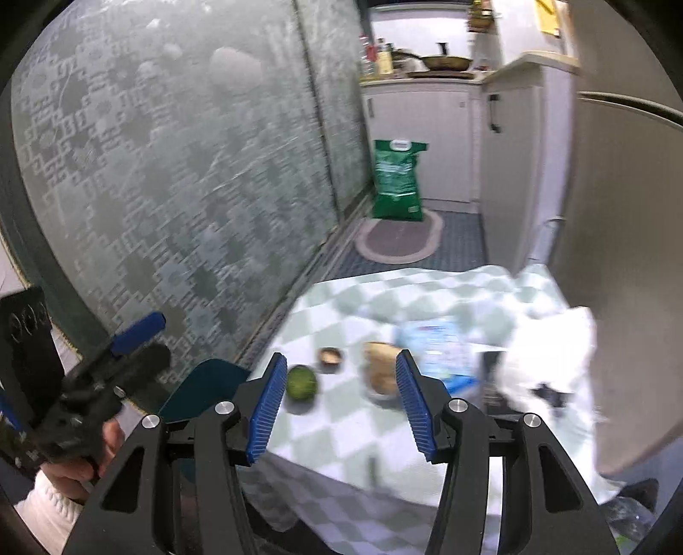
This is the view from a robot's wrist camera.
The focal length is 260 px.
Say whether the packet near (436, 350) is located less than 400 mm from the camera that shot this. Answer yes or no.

yes

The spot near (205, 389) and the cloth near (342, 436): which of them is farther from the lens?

the spot near (205, 389)

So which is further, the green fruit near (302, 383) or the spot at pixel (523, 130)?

the spot at pixel (523, 130)

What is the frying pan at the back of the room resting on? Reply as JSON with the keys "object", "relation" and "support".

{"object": "frying pan", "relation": "on", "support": "stove"}

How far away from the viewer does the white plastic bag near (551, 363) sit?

~128 mm

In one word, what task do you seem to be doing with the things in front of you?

Tidying

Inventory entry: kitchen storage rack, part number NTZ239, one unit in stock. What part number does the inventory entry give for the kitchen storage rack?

The part number given for the kitchen storage rack is NTZ239.

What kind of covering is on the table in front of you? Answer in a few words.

A green and white checked tablecloth

